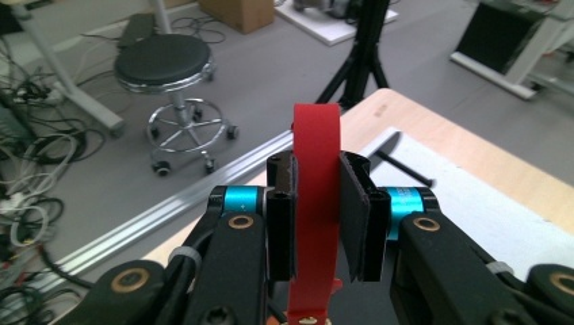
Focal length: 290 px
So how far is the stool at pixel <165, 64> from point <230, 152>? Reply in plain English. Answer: It's about 0.482 m.
